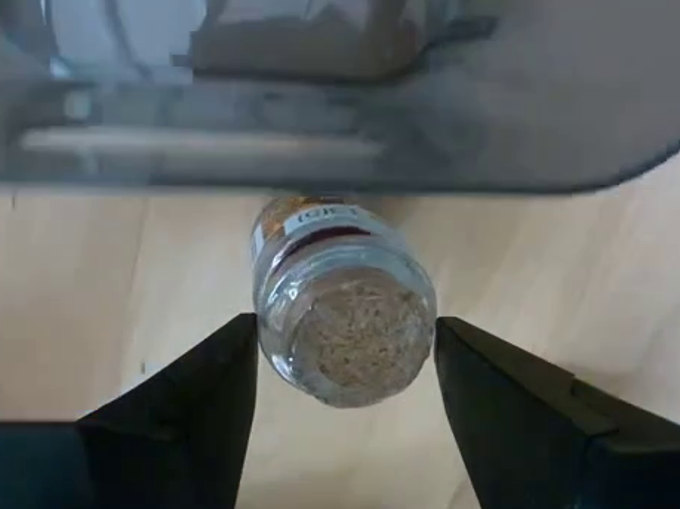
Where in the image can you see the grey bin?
(257,117)

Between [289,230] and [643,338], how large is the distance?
156 mm

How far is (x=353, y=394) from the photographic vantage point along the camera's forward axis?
94 mm

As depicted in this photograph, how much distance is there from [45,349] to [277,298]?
0.10 m

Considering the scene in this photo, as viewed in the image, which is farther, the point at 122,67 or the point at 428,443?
the point at 428,443

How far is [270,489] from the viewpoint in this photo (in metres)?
0.18

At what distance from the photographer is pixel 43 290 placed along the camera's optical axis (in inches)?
5.40

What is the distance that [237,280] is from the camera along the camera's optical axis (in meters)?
0.15

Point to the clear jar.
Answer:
[341,305]

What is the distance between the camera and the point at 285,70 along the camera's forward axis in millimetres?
129

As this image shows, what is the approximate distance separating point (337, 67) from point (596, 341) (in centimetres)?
13.8

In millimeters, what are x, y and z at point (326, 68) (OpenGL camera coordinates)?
(-4, 51, -131)

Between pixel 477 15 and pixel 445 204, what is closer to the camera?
pixel 477 15

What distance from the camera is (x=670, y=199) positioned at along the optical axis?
17.0cm

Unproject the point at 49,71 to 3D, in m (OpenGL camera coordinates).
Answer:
(-0.075, 0.047, -0.116)

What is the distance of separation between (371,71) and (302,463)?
0.461 feet

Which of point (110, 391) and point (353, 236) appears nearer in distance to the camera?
point (353, 236)

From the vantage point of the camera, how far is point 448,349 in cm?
9.8

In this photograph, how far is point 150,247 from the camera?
0.14 meters
